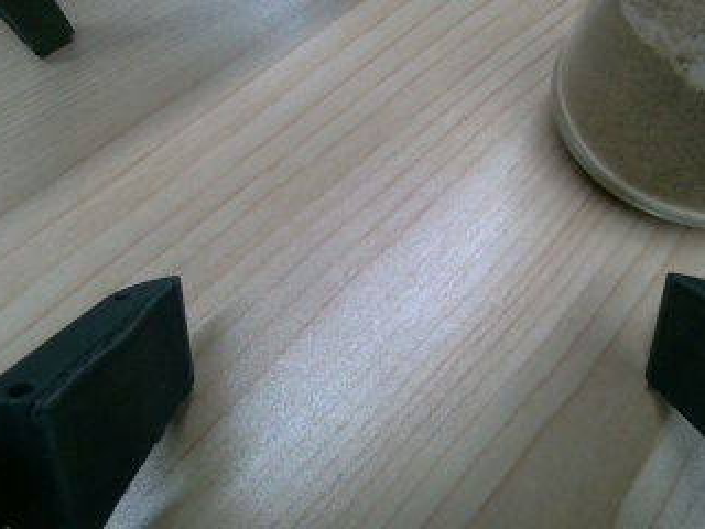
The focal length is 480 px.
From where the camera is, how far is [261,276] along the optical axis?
14.3 cm

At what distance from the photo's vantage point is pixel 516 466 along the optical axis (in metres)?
0.118

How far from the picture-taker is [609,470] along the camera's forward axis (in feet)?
0.381

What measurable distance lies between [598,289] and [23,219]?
0.588 feet

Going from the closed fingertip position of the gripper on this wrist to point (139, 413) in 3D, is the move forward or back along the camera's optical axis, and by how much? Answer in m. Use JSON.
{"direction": "back", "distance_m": 0.035}

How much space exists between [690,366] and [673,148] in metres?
0.067

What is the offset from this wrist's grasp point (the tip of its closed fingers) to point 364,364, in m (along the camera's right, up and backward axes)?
(-0.010, -0.020, -0.018)

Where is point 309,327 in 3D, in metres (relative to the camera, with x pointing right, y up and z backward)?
(-0.012, -0.018, -0.136)

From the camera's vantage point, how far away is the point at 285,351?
133mm

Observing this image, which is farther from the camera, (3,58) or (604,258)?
(3,58)

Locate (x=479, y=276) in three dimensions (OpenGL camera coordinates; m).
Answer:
(0.038, -0.004, -0.141)

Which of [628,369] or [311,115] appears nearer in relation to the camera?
[628,369]

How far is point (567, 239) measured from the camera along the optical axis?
0.477ft

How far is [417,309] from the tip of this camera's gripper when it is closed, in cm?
2.5

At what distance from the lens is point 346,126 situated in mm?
167

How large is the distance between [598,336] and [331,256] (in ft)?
0.261

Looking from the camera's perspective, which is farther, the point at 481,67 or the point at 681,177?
the point at 481,67

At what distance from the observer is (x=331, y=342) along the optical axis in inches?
5.27

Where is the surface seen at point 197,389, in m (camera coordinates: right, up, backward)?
(-0.041, -0.033, -0.128)

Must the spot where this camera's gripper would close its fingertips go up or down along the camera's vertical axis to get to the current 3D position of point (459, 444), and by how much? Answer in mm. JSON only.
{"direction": "down", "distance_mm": 38}

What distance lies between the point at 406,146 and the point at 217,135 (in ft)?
0.215

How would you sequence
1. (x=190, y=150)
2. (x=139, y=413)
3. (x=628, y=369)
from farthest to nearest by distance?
(x=190, y=150)
(x=628, y=369)
(x=139, y=413)

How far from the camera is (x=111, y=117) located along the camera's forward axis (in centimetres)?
17.2

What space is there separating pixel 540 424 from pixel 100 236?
140 mm

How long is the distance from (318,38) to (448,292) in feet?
0.374

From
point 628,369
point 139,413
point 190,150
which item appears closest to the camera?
point 139,413

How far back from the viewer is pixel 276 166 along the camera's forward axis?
16.0 centimetres
